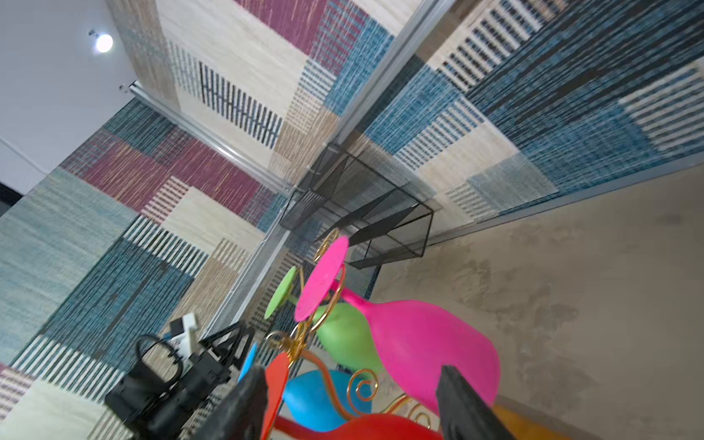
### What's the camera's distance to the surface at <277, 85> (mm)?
614

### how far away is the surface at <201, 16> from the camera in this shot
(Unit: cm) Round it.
54

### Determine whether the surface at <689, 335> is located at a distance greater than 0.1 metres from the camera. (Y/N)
Y

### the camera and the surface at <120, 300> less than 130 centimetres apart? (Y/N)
Y

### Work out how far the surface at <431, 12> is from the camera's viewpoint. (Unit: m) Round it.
0.35

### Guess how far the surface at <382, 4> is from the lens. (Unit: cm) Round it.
41

